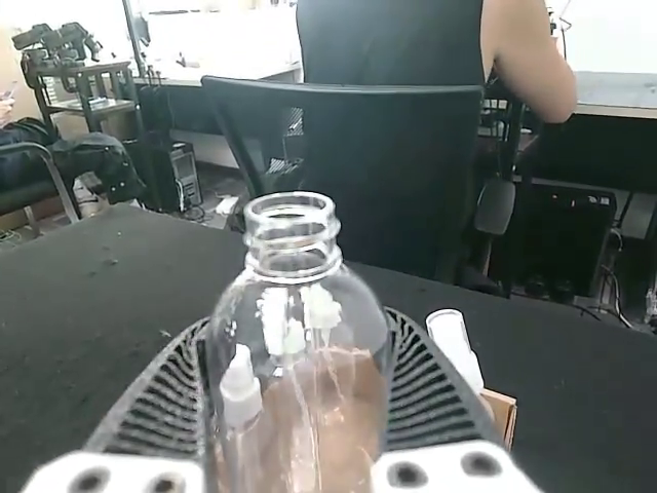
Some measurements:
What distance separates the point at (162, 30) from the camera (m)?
About 2.50 meters
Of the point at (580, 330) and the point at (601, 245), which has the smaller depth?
The point at (580, 330)
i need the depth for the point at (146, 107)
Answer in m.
About 2.29 meters
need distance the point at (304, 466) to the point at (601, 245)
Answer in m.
About 1.78 meters
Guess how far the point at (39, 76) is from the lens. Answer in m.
About 1.99 meters
